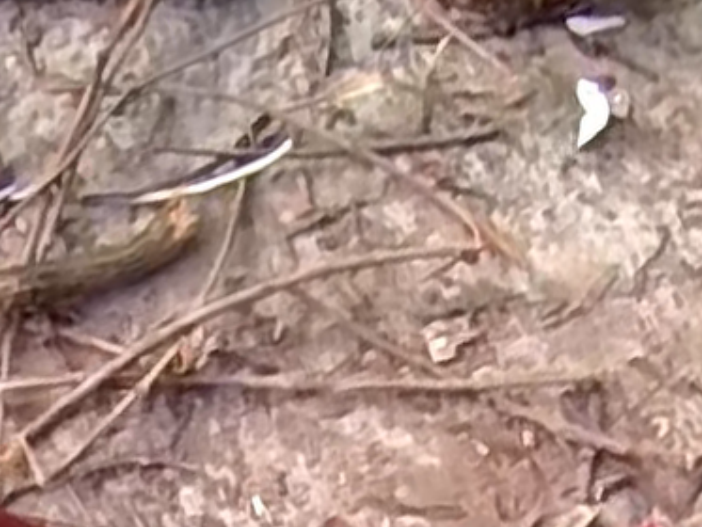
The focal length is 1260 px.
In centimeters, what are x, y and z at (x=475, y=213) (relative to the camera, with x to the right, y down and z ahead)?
(8.4, -3.4, 86.2)

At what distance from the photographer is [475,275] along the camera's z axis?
2.710 ft

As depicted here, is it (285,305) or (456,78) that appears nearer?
(285,305)

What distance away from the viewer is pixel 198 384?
0.780 meters

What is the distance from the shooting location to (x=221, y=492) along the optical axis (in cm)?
75.7

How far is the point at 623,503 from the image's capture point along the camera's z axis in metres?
0.751

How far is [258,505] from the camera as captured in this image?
746mm

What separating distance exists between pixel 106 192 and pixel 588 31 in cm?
38.8

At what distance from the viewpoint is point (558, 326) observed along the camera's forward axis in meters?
0.816

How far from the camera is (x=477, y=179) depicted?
0.881m

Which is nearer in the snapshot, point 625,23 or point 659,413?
point 659,413

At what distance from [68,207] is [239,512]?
0.248 metres

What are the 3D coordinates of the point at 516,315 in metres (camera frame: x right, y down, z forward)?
(0.106, 0.033, 0.818)

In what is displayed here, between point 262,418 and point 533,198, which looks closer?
point 262,418

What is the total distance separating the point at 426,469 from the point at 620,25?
0.404m

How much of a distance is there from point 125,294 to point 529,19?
0.383m

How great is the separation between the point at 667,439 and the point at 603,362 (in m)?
0.060

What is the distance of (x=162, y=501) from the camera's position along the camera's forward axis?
753 millimetres

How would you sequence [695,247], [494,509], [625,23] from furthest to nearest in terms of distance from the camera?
1. [625,23]
2. [695,247]
3. [494,509]

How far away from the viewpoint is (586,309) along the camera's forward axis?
2.696 ft

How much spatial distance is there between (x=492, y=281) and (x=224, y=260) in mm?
175

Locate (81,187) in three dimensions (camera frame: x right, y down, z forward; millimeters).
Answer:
(-185, -52, 860)

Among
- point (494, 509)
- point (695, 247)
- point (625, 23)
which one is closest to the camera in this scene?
point (494, 509)
